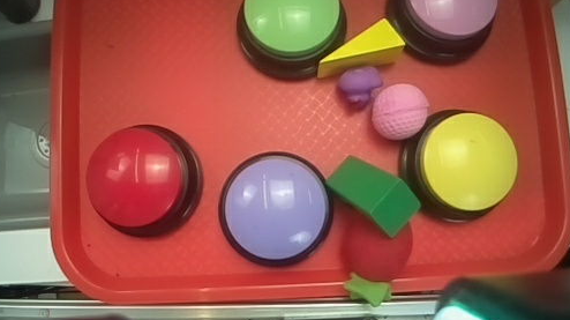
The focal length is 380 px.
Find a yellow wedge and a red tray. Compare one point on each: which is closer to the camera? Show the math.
Yellow wedge: at (364, 49), depth ≈ 27.5 cm
Red tray: at (120, 36), depth ≈ 30.4 cm
Comparison: 27.5 < 30.4
Answer: yellow wedge
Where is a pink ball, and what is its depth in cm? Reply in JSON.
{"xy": [398, 111], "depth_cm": 26.5}
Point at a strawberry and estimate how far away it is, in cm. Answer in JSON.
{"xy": [379, 253], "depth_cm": 25.9}
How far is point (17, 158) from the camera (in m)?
0.301
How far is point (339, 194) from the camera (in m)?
0.265
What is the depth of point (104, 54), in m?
0.303
